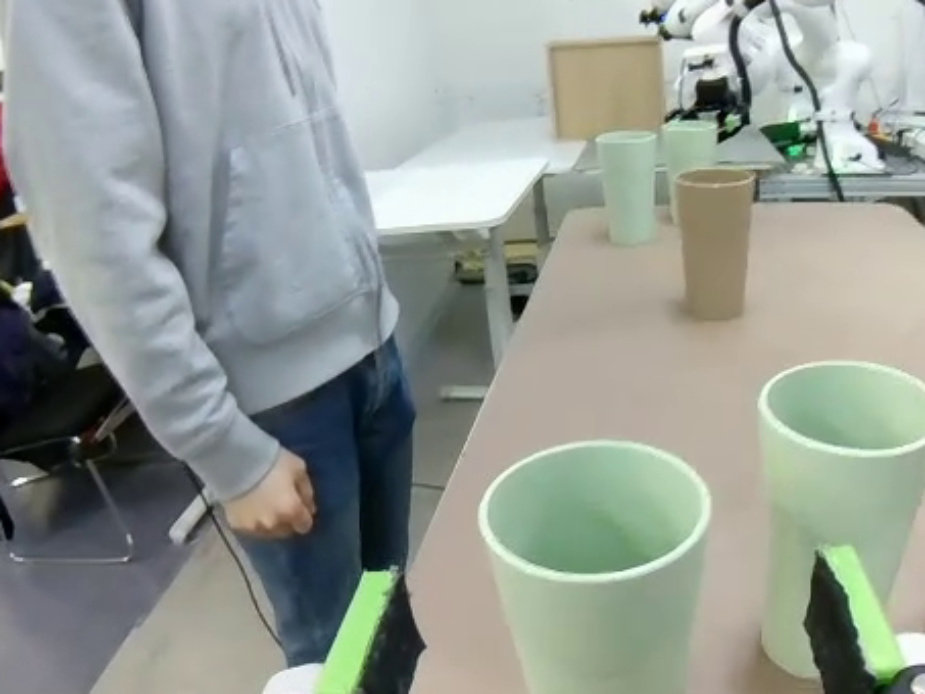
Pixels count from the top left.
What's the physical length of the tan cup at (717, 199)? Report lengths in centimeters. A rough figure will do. about 17 cm
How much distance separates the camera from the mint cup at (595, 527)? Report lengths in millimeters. about 322 mm
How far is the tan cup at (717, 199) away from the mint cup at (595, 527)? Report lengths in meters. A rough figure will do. about 0.51 m
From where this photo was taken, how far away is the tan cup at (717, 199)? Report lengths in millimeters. about 743 mm
